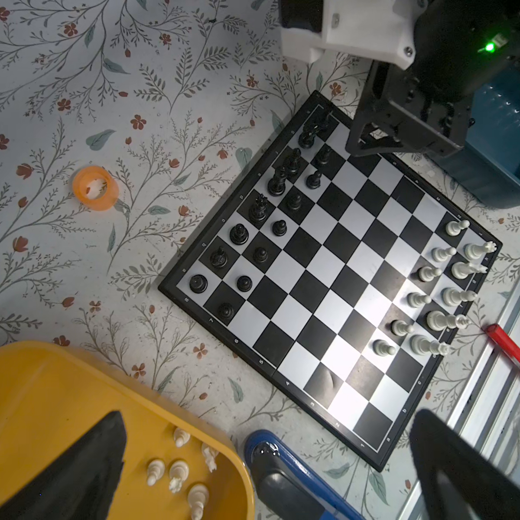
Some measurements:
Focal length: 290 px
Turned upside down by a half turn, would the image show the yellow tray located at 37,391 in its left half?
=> no
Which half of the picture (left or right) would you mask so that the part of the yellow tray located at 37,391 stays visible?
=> right
